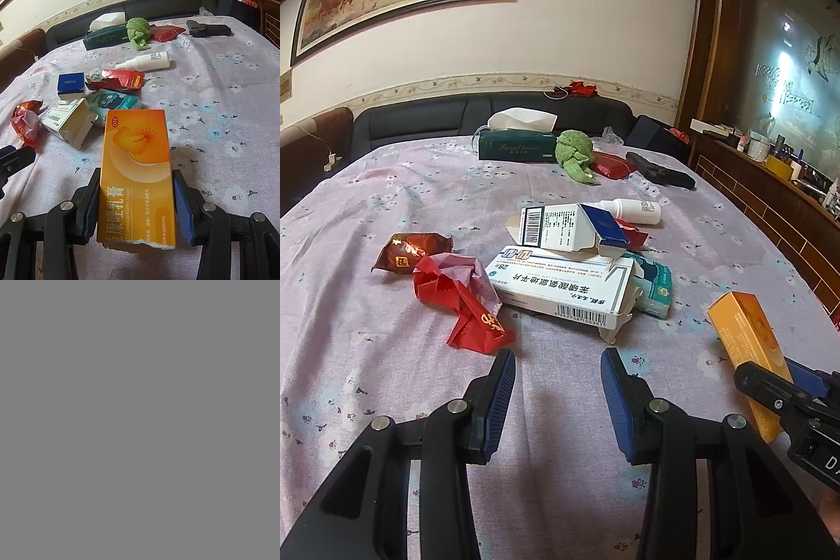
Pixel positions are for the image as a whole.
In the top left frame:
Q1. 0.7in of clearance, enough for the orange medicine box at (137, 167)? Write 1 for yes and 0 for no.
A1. 0

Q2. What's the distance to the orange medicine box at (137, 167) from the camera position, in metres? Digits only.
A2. 0.109

